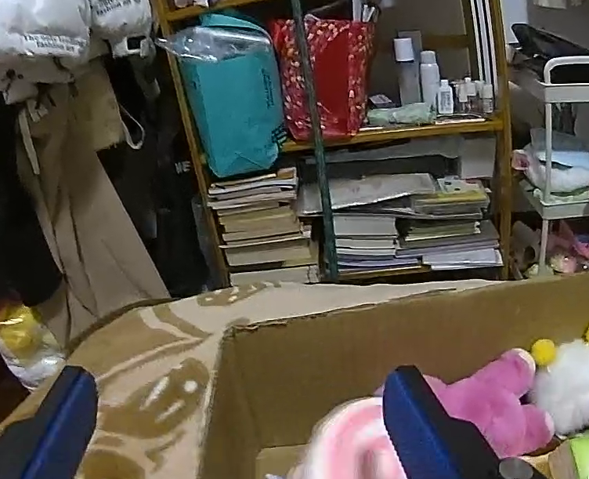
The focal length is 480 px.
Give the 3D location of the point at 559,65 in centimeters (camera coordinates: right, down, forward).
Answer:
(49.4, -31.5, 75.1)

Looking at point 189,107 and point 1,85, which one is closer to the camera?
point 1,85

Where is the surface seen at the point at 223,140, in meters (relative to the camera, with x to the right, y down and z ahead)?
(-0.143, -0.203, 0.970)

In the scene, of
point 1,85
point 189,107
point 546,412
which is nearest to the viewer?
point 546,412

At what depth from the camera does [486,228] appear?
1099mm

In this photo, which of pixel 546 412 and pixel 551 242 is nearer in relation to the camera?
pixel 546 412

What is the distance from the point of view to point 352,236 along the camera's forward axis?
109.9cm

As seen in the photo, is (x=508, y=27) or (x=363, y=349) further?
(x=508, y=27)

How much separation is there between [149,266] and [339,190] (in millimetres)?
457

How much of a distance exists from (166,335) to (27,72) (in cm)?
56.5

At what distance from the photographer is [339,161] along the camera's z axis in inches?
41.96

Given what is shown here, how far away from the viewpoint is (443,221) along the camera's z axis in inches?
43.24

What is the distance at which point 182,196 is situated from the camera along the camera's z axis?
1119 millimetres

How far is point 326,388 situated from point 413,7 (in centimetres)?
111.0

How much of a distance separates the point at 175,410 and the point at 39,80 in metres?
0.700

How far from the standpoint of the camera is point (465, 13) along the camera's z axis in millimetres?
1069

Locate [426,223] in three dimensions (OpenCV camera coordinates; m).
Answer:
(0.310, -0.037, 1.107)

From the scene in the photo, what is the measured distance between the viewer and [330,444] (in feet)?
0.572

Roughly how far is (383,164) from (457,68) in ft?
1.112

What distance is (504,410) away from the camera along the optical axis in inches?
9.34

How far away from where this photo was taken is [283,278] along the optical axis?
112.5 cm

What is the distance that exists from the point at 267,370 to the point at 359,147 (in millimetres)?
849

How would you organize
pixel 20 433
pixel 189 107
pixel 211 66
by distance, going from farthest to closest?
pixel 189 107 > pixel 211 66 > pixel 20 433
